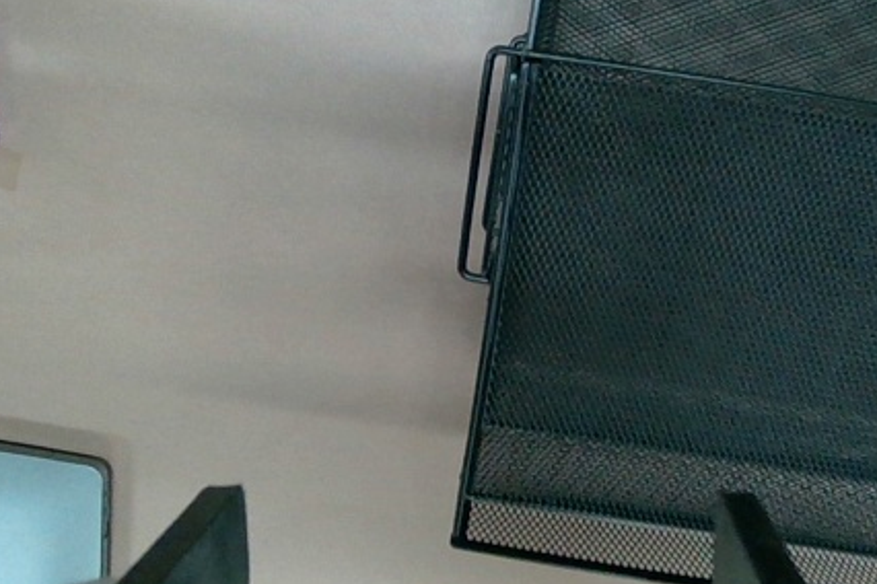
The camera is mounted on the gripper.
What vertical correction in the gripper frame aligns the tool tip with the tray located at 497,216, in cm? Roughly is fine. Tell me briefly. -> It's 4 cm up in the gripper's frame.
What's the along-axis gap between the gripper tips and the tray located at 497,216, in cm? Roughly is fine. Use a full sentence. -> Counting only the direction the gripper points, the tray located at 497,216 is ahead of the jaw tips by 15 cm.
